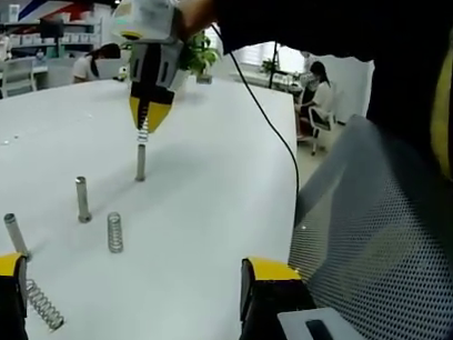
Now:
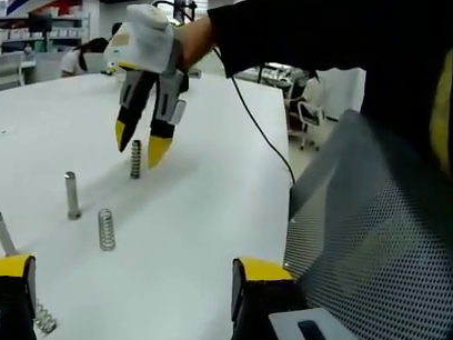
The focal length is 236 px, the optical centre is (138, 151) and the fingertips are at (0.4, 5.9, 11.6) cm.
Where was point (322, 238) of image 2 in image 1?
[326, 243]
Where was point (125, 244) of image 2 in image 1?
[133, 247]
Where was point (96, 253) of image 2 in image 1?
[105, 255]
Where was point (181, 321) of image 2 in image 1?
[188, 321]
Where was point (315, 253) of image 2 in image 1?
[320, 258]
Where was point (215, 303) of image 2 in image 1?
[223, 304]
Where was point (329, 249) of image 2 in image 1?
[333, 254]
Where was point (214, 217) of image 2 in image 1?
[221, 219]
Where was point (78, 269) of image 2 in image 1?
[87, 269]
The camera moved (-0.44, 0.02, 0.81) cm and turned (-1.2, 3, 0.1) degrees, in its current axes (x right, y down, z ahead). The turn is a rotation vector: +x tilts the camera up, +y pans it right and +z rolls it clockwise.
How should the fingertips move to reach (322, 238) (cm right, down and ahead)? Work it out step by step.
Same point in image 1: (326, 243)
Lens distortion: too large to triangulate
Depth by eye ≈ 19.7 cm
Right of the camera ≈ 21.3 cm
Down from the camera ≈ 10.0 cm
From the fingertips = (right, down, depth) - fingertips = (21.3, 10.0, 19.7) - (0.4, 5.9, 11.6) = (20.9, 4.1, 8.1) cm
Between the fingers? no
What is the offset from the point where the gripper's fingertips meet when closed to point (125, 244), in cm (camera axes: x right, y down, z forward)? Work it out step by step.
Same point in image 1: (133, 247)
Lens distortion: small
Without the rotation = (133, 247) rotated by (1.2, -3, -0.1) degrees = (121, 242)
Parallax in x = 121 - 125 = -4 px, too small to triangulate
Depth by eye ≈ 23.4 cm
Right of the camera ≈ -1.4 cm
Down from the camera ≈ 9.7 cm
From the fingertips = (right, down, depth) - fingertips = (-1.4, 9.7, 23.4) - (0.4, 5.9, 11.6) = (-1.8, 3.8, 11.8) cm
Between the fingers? no
